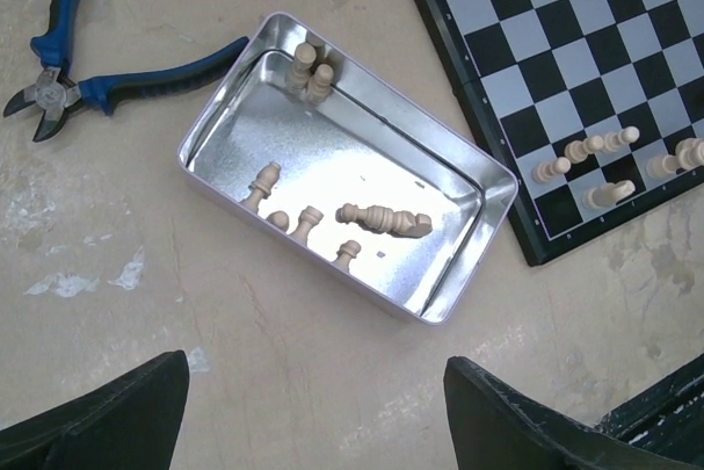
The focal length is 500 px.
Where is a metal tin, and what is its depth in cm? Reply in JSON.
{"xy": [352, 151], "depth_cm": 35.1}
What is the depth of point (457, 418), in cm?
13.1
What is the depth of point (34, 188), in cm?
31.0
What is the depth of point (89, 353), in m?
0.314
